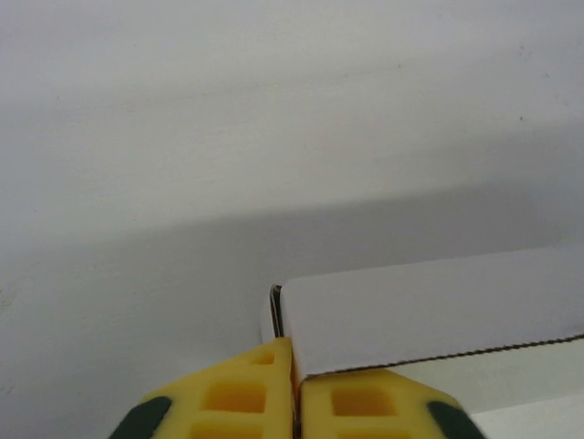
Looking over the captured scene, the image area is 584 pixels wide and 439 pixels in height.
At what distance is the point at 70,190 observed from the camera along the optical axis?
0.707 feet

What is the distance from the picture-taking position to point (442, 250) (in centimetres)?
22.2

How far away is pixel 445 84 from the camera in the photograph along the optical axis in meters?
0.273

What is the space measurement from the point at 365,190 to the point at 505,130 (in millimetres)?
117

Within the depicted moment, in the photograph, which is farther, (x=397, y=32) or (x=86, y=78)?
(x=397, y=32)

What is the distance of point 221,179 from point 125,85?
94 mm

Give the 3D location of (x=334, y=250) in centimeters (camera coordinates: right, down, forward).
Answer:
(2.4, 1.8, 21.6)

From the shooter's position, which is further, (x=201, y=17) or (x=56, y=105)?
(x=201, y=17)

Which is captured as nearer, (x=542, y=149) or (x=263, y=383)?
(x=263, y=383)

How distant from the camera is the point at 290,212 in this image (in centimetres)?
22.3

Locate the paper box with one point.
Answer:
(442, 308)

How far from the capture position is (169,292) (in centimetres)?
19.9

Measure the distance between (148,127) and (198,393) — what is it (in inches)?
8.09

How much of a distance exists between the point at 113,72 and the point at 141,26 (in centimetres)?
4.5

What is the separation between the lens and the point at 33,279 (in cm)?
19.4

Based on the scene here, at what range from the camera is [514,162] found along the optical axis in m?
0.252

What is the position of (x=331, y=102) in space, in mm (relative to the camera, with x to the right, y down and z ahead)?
(27, -80, 257)

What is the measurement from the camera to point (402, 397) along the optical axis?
0.210 ft
